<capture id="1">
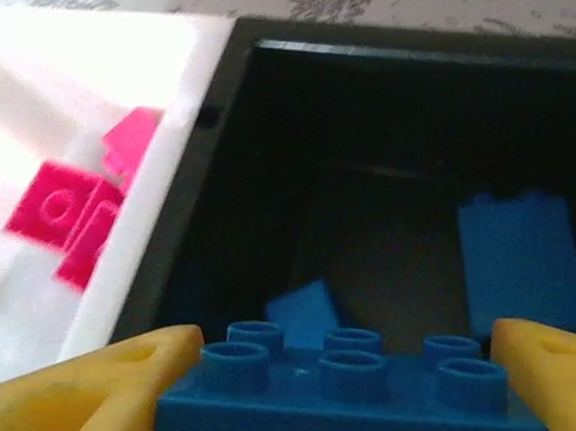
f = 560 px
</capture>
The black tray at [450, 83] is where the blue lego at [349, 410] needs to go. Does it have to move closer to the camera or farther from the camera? farther
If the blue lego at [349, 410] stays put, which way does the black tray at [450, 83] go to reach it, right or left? left
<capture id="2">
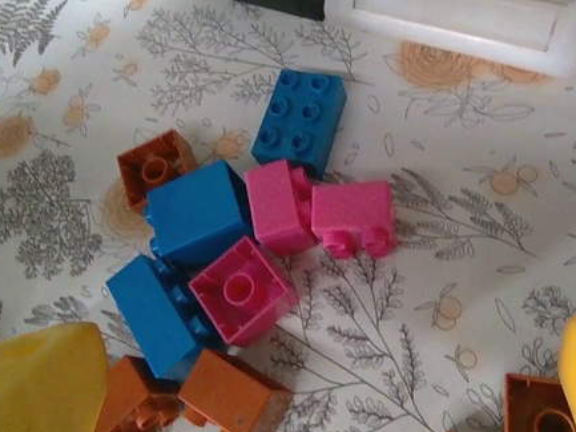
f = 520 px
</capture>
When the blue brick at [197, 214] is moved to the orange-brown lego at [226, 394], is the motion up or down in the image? down
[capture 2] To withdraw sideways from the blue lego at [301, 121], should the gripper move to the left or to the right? right
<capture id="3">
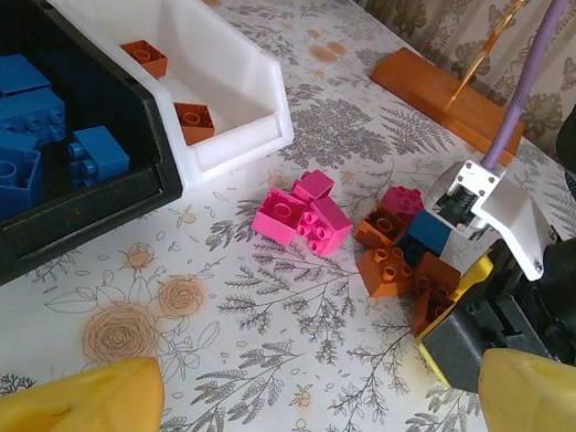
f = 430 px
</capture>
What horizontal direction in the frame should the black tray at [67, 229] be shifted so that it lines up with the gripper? right
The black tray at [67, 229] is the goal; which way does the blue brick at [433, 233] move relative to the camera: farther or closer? closer
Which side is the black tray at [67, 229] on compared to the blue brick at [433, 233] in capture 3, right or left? left
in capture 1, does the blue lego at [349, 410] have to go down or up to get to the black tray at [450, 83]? up
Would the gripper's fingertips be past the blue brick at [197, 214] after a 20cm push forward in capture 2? yep
